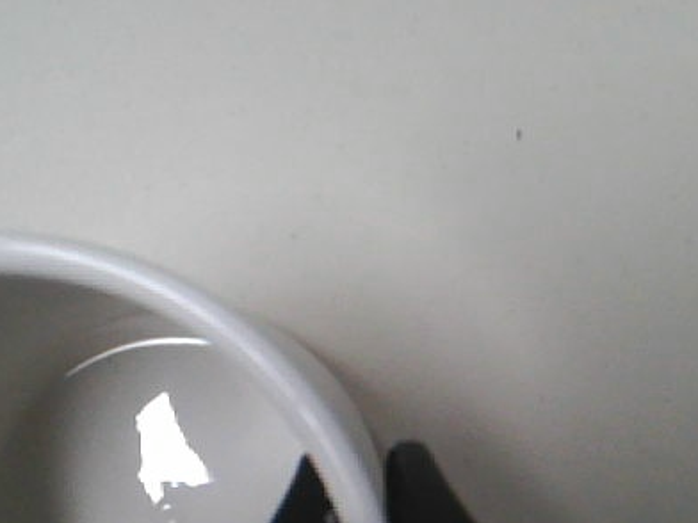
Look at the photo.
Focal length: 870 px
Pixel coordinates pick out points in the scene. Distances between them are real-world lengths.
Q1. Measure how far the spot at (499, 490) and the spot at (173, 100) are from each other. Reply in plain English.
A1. Looks like 10.9 centimeters.

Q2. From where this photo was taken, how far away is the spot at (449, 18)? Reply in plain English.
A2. Approximately 19.4 centimeters.

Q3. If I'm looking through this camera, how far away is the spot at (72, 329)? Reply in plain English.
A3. Around 16.1 centimeters.

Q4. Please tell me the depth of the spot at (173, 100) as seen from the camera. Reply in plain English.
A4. 19.5 centimeters or so.

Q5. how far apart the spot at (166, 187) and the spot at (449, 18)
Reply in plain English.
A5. About 7.2 centimeters apart.

